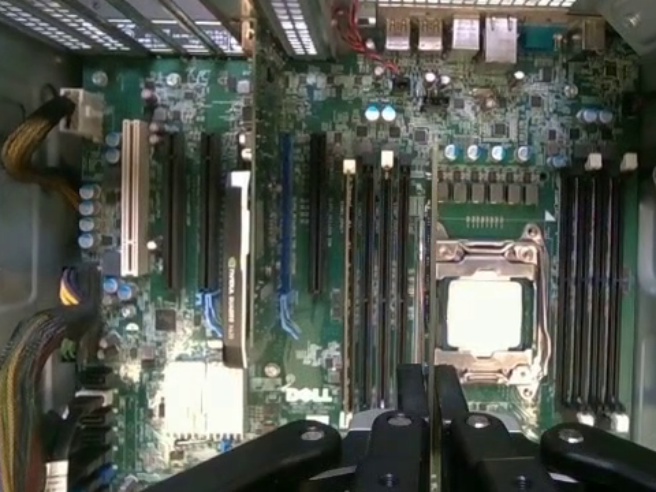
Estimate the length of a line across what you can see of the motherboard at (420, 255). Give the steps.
Actual size: about 30.7 cm
Opposite edges: (103, 278), (634, 240)
Apparent size = sqrt((634 - 103)^2 + (278 - 240)^2) = 532 px
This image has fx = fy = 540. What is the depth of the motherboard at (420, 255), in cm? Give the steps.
Depth = focal length * actual size / apparent size = 540 * 30.7 / 532 = 31.2 cm
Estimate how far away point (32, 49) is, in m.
0.27
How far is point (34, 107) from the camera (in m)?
0.28
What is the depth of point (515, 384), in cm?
31.2
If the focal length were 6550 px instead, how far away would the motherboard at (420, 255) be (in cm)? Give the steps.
Depth = focal length * actual size / apparent size = 6550 * 30.7 / 532 = 378.0 cm
